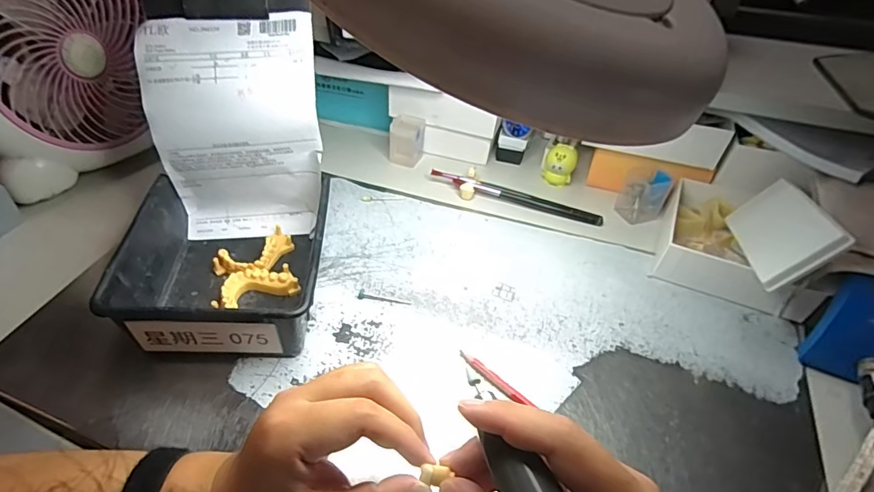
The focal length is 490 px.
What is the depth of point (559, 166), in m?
0.540
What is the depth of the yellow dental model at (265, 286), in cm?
43.9
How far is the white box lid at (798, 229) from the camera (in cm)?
41.2
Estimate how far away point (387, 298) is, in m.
0.441
